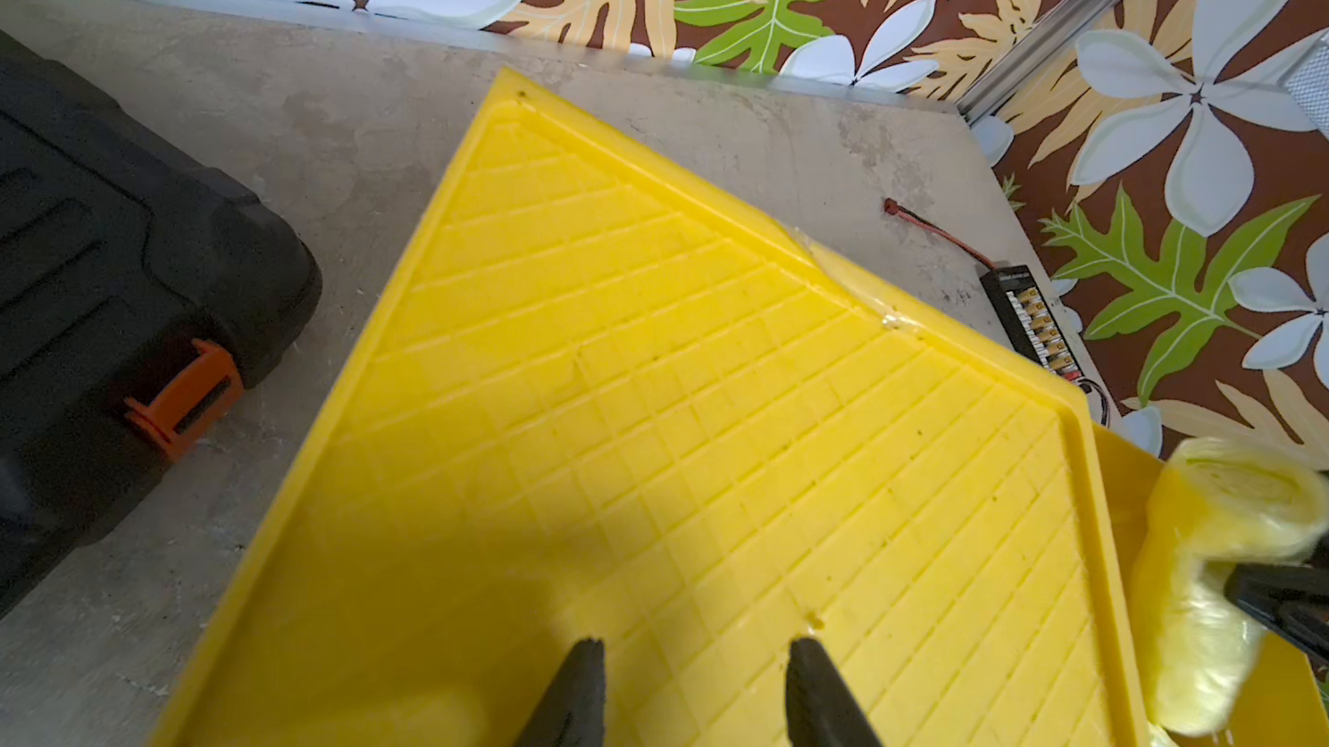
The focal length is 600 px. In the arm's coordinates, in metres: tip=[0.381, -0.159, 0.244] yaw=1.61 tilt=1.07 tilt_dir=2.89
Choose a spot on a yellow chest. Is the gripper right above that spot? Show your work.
Yellow chest: pixel (687, 383)
Going straight down, the gripper lands at: (678, 677)
Offset right in the picture ≈ 0.001 m
Offset up in the picture ≈ 0.051 m
Picture right, in the arm's axes = (cos(yaw), sin(yaw)) = (cos(1.61), sin(1.61)) = (-0.039, 0.999)
Picture up, in the arm's axes = (-sin(yaw), cos(yaw)) = (-0.999, -0.039)
Move = offset right × picture right + offset up × picture up = 0.001 × (-0.039, 0.999) + 0.051 × (-0.999, -0.039) = (-0.051, -0.001) m
Target = tip + move = (0.381, -0.159) + (-0.051, -0.001) = (0.330, -0.160) m
Distance to move = √((-0.051)² + (-0.001)²) = 0.051 m
Lined up (within 0.02 m)? 0.051 ≥ 0.02, so no
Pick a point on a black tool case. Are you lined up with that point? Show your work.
Black tool case: pixel (19, 180)
Going straight down, the gripper lands at: (678, 677)
Offset right in the picture ≈ -0.189 m
Offset up in the picture ≈ 0.143 m
Picture right, in the arm's axes = (cos(yaw), sin(yaw)) = (cos(1.61), sin(1.61)) = (-0.039, 0.999)
Picture up, in the arm's axes = (-sin(yaw), cos(yaw)) = (-0.999, -0.039)
Move = offset right × picture right + offset up × picture up = -0.189 × (-0.039, 0.999) + 0.143 × (-0.999, -0.039) = (-0.135, -0.194) m
Target = tip + move = (0.381, -0.159) + (-0.135, -0.194) = (0.246, -0.353) m
Distance to move = √((-0.135)² + (-0.194)²) = 0.236 m
Lined up (within 0.02 m)? 0.236 ≥ 0.02, so no
